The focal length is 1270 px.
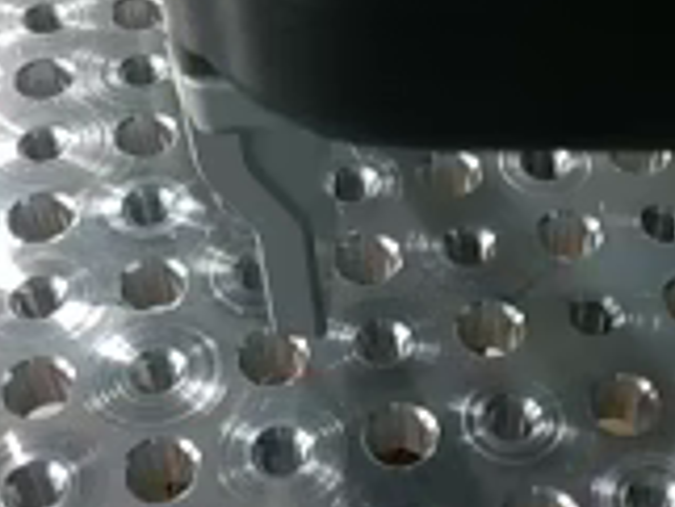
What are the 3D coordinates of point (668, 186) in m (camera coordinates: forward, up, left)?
(0.179, 0.010, -0.047)

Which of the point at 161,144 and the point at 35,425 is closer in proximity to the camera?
the point at 35,425

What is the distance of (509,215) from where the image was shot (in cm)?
17.7

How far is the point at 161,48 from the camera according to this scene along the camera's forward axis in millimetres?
201

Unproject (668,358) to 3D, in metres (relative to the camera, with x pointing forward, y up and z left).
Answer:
(0.160, -0.014, -0.042)

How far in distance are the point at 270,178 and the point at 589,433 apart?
51mm

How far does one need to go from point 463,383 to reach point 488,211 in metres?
0.03

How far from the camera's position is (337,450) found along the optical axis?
154mm

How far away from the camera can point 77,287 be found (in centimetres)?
17.1

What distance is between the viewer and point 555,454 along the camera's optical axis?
0.15 meters

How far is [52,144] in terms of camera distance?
7.48 inches

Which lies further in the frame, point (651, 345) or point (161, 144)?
point (161, 144)

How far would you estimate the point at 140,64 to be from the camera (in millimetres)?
200

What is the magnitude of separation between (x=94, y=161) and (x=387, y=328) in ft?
0.17

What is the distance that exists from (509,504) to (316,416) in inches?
1.02

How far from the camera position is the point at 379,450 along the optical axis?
157 millimetres

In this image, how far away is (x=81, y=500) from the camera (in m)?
0.15

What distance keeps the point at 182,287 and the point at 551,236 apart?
51 mm

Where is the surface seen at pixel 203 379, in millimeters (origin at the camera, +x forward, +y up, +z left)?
(161, -16, 17)

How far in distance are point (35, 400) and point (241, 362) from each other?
0.082 ft
